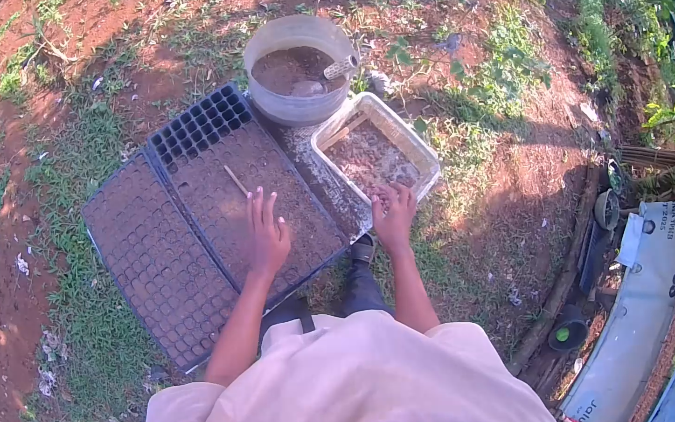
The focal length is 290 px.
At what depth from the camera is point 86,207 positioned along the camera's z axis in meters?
0.556

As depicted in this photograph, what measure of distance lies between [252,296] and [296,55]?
0.611 m

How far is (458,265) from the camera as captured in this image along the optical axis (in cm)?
156.8

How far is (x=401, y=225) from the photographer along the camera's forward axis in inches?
22.10

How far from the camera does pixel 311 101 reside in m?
0.604

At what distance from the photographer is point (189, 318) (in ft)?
1.908

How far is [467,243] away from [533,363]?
1.210 metres

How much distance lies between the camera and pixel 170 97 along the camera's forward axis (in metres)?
1.265

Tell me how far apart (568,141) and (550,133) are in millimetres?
340

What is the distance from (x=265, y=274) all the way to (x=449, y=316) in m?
1.424

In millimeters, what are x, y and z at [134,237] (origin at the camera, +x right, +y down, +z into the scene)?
(-499, 64, 575)

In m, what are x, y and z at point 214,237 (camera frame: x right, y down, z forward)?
(-0.284, 0.061, 0.616)

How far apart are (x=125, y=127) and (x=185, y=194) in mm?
1081

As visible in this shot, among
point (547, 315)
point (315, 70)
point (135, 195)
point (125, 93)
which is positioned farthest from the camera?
point (547, 315)

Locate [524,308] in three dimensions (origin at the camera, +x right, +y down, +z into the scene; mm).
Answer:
(1340, 681, 1632)

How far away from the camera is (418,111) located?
1.485 m

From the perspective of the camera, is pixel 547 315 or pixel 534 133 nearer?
pixel 547 315

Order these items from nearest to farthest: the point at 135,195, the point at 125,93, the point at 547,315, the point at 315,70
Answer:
the point at 135,195, the point at 315,70, the point at 125,93, the point at 547,315

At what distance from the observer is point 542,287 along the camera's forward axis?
167.2cm

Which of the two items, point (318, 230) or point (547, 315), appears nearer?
point (318, 230)

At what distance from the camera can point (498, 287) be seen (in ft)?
5.278

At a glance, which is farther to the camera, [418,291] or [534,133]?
[534,133]

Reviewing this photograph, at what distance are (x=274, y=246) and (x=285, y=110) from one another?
298 mm
